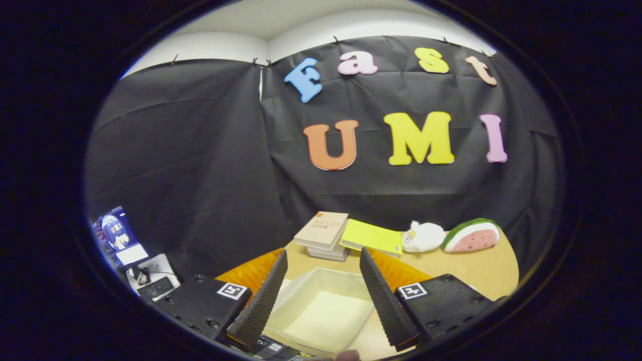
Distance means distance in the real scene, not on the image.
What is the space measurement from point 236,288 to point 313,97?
1.043 metres

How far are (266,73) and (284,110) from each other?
43.7 cm

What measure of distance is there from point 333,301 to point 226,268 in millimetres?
751

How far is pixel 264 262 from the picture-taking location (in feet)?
0.361

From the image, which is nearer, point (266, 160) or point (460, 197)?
point (460, 197)

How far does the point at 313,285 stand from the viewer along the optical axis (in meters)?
0.359

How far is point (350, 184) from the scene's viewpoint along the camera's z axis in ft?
2.946

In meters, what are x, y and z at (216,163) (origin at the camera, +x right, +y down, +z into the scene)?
(-0.610, -0.134, 0.749)

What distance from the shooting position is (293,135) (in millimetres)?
963

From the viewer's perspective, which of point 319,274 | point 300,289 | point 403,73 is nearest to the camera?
point 300,289

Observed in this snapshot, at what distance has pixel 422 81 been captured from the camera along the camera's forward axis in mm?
580

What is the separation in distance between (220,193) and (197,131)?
17.22 inches

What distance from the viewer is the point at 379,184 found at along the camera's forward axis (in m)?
0.833

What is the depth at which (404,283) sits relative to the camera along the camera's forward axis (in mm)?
75

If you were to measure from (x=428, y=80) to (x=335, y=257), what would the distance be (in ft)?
3.698

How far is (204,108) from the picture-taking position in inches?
24.86

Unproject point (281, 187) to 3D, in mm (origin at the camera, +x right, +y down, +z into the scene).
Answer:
(-297, 29, 1064)

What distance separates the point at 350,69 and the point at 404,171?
2.424 ft

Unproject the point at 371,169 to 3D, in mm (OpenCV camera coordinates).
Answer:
(243, -87, 836)

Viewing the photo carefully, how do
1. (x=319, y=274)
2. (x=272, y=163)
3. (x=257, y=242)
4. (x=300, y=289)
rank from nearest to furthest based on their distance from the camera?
(x=300, y=289) < (x=319, y=274) < (x=257, y=242) < (x=272, y=163)

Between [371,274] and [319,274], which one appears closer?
[371,274]

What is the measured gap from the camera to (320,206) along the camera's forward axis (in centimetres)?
99.0
